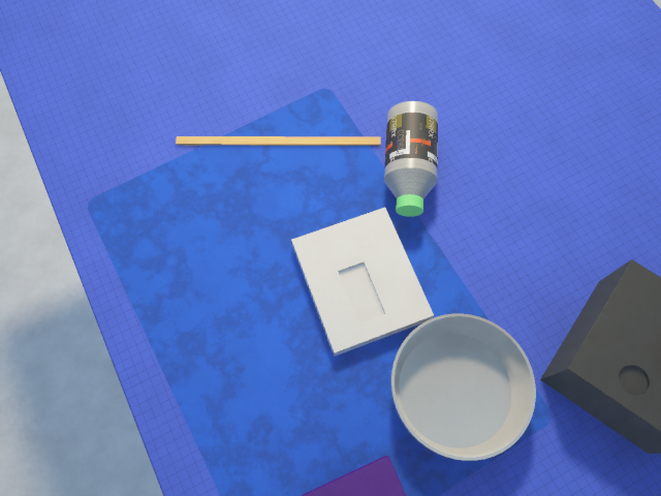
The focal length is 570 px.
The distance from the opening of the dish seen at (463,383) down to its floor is 4 centimetres.
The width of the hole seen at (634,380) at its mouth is 3 centimetres.
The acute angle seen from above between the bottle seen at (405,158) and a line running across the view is 86 deg.
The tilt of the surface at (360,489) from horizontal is 0 deg.
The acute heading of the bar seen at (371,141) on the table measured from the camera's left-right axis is 0 deg.
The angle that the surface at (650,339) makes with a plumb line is 90 deg.
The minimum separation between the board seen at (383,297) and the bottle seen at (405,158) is 1 centimetre.
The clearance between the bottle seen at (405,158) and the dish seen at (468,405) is 12 centimetres.
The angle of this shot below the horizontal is 69 deg.
